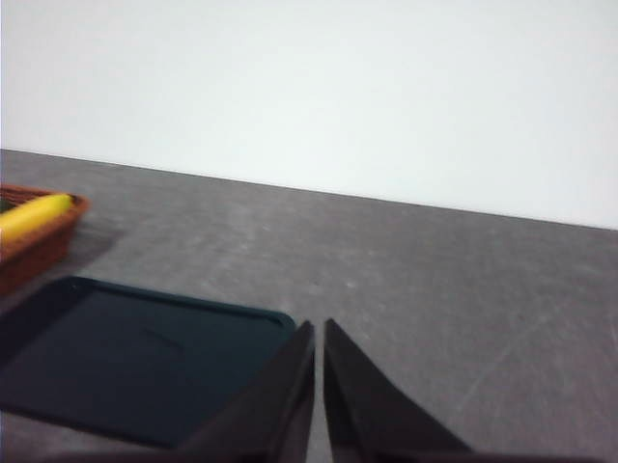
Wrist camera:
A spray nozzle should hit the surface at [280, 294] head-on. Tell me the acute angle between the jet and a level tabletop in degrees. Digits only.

90

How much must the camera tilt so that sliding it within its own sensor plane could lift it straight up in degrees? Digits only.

27

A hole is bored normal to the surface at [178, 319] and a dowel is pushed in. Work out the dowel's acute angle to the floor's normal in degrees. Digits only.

1

